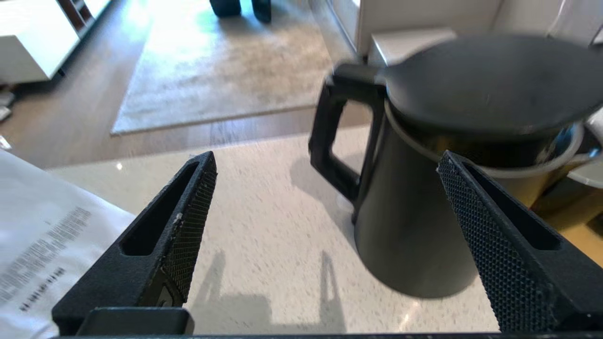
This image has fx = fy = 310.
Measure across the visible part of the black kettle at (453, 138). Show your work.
Actual size: about 14.8 cm
Opposite edges: (362, 65), (533, 202)
Apparent size = sqrt((533 - 362)^2 + (202 - 65)^2) = 219 px
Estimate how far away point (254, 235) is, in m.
0.347
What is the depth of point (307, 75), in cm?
208.5
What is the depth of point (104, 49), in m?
2.532
